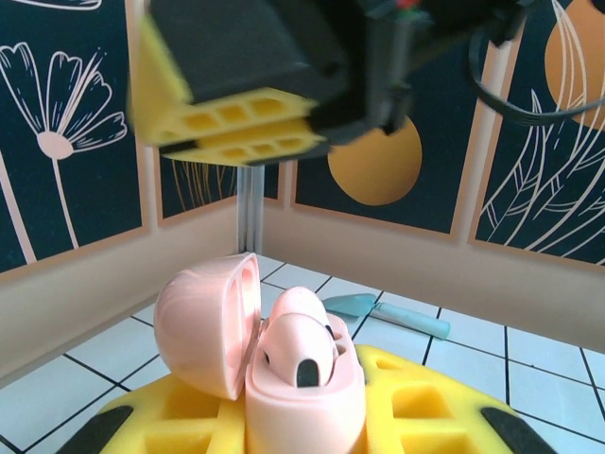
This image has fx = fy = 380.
the pink case at pixel (209,330) z-depth: 6.2 cm
the pale pink earbud at pixel (297,345) est. width: 1.3 cm
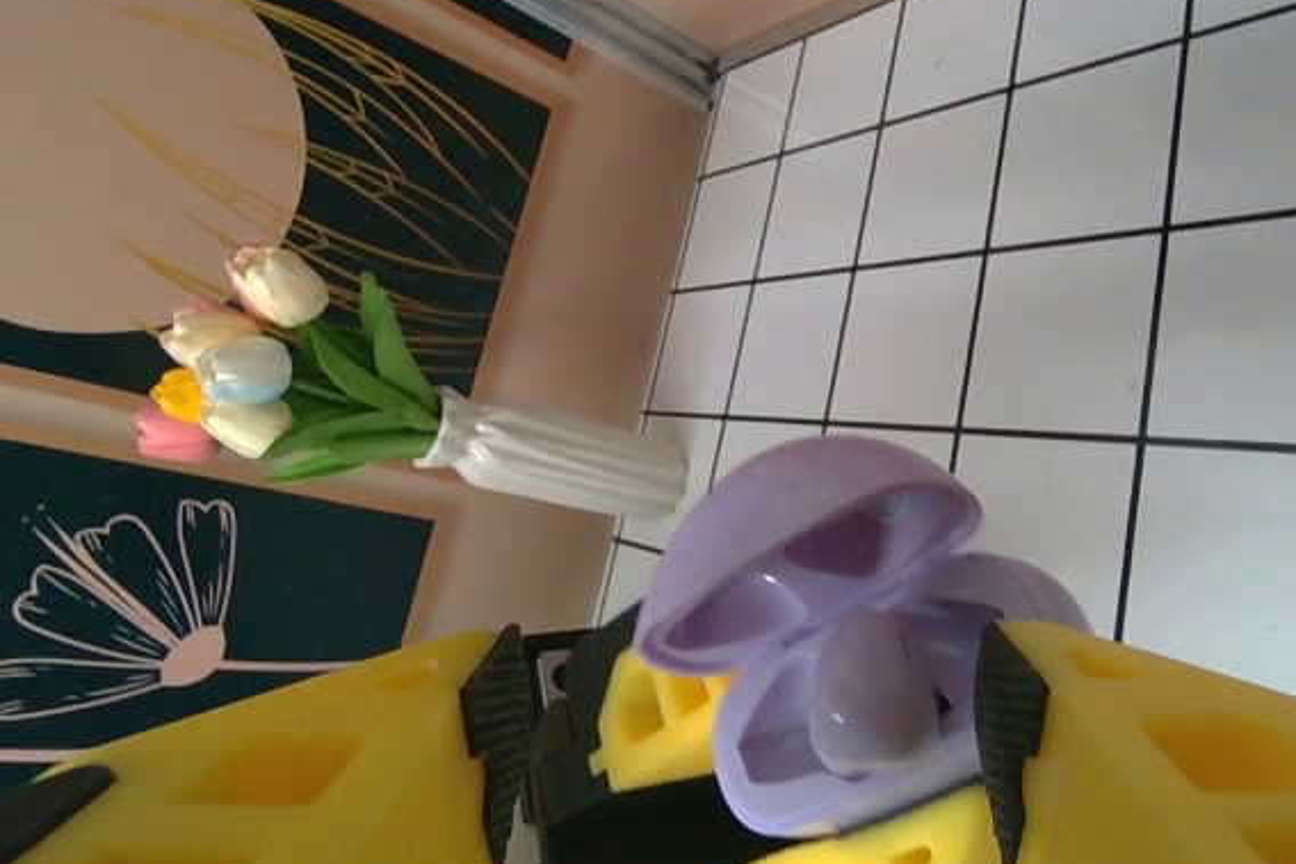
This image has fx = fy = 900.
the purple case z-depth: 11.0 cm
the small pale purple earbud est. width: 1.4 cm
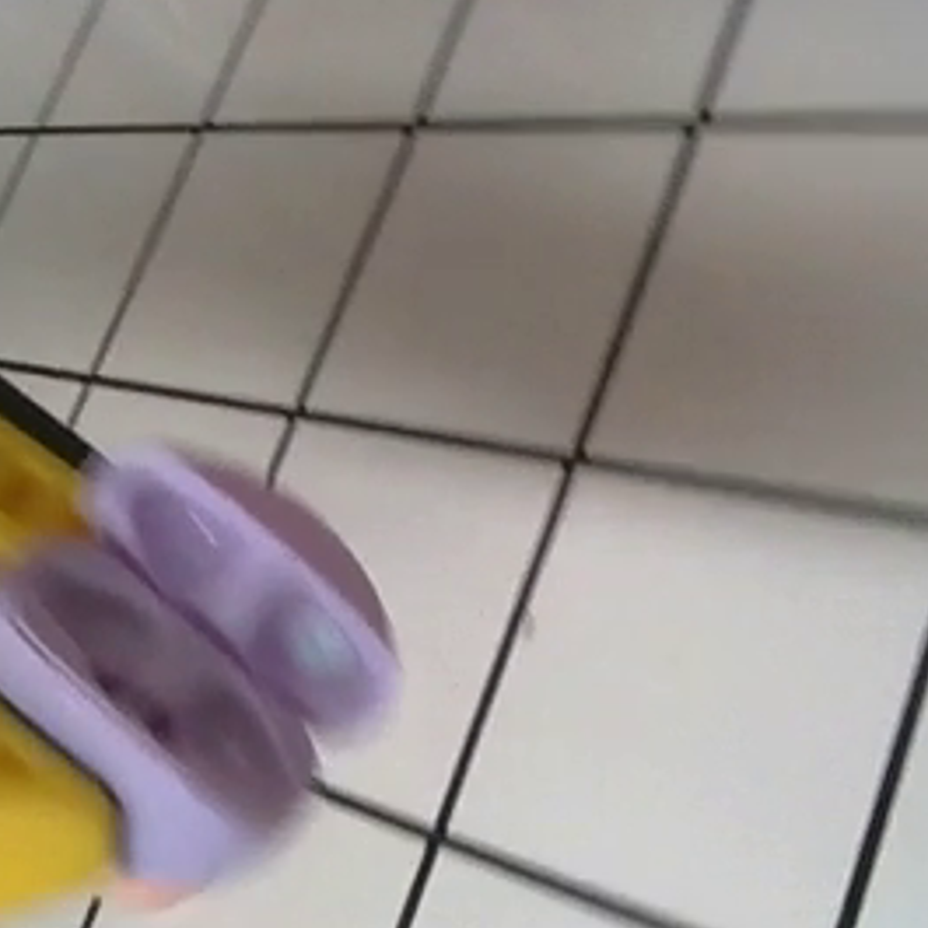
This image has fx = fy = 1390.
the purple charging case z-depth: 17.7 cm
the purple charging case est. width: 4.4 cm
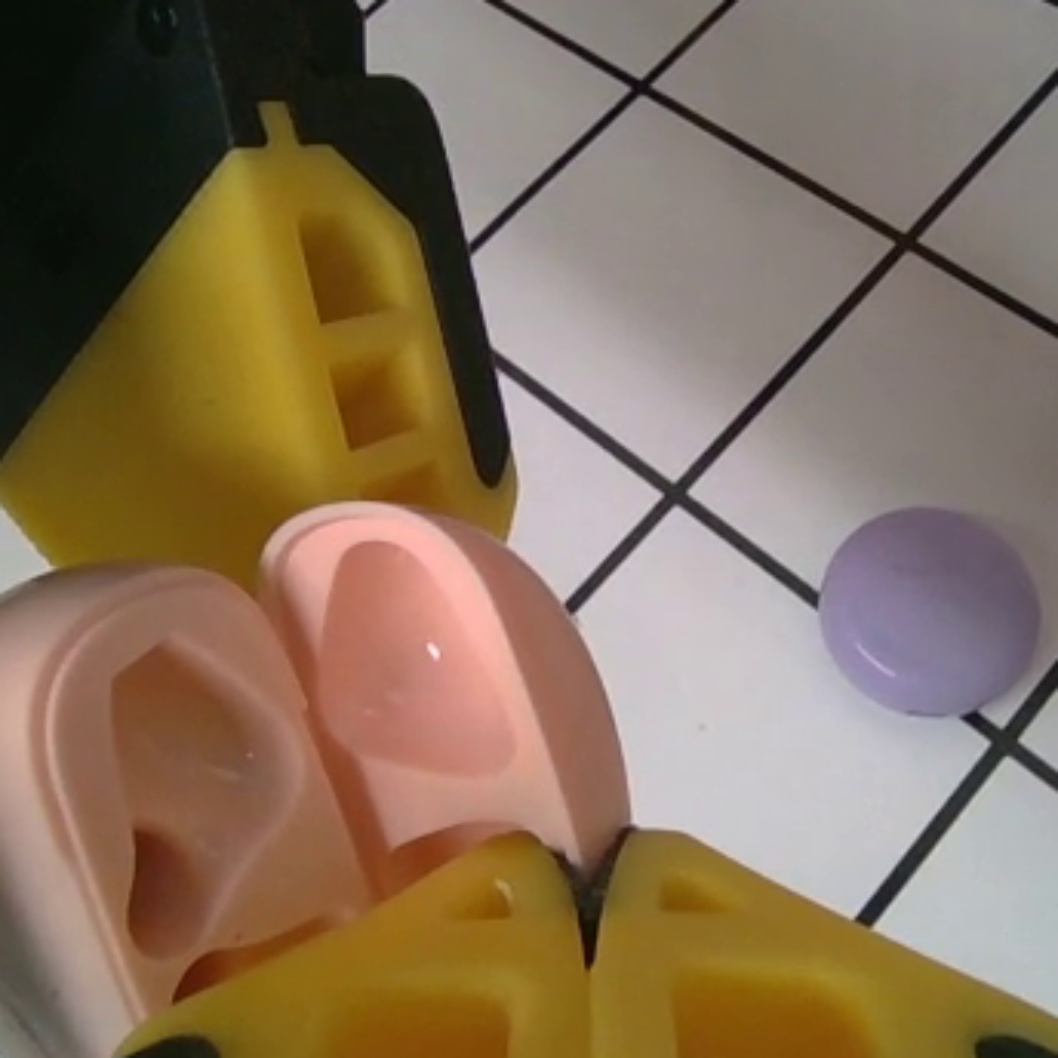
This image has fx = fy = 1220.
the pale pink charging case z-depth: 8.1 cm
the purple disc est. width: 4.9 cm
